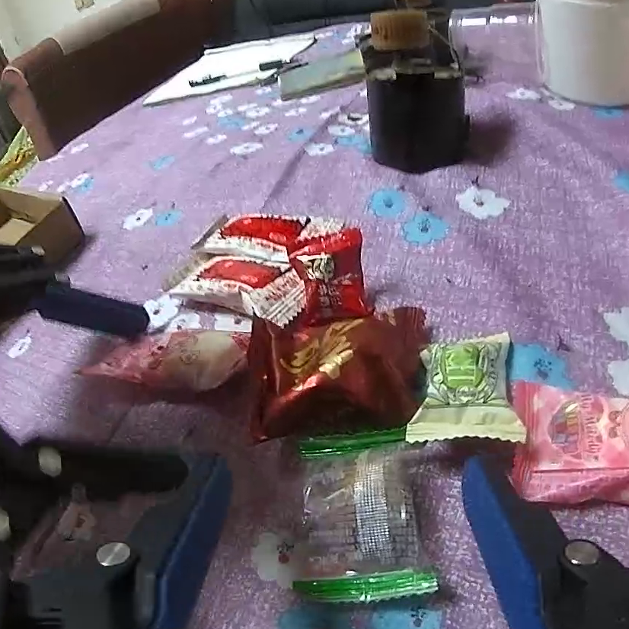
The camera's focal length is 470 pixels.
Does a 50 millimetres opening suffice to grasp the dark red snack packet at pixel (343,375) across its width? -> yes
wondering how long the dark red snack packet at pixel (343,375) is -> roughly 57 millimetres
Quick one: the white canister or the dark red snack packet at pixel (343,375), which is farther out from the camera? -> the white canister
